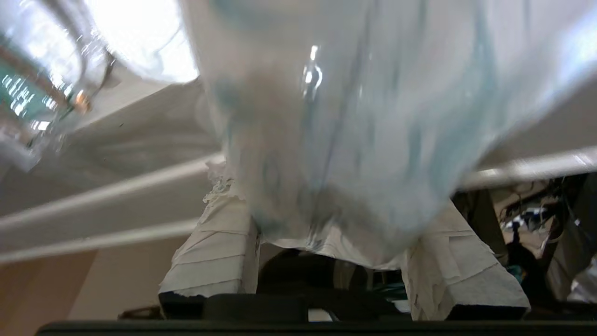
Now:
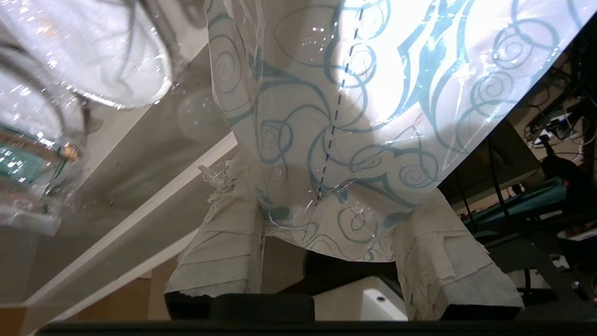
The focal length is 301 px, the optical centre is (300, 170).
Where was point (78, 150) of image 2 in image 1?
[88, 102]
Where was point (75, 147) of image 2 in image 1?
[87, 98]
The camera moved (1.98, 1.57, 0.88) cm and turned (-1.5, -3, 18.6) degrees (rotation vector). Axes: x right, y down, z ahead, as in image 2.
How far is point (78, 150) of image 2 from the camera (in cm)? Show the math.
Match in image 1: (88, 102)
Lens distortion: small
Corrected for the turn = (88, 102) rotated by (1.5, 3, -18.6) degrees = (99, 163)
Shift in x = 99 − 78 = 21 px
Pixels from centre = 99 − 300 = -201 px
Depth = (focal length × move right − pixels from centre × move ahead) ÷ shift = (301 × 1.98 − (-201) × 0.88) ÷ 21 = (595.98 − (-176.88)) ÷ 21 = 772.86 ÷ 21 = 36.8 cm
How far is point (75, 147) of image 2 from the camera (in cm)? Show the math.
Match in image 1: (87, 98)
Lens distortion: small
Corrected for the turn = (87, 98) rotated by (1.5, 3, -18.6) degrees = (96, 160)
Shift in x = 96 − 75 = 21 px
Pixels from centre = 96 − 300 = -204 px
Depth = (focal length × move right − pixels from centre × move ahead) ÷ shift = (301 × 1.98 − (-204) × 0.88) ÷ 21 = (595.98 − (-179.52)) ÷ 21 = 775.5 ÷ 21 = 36.9 cm
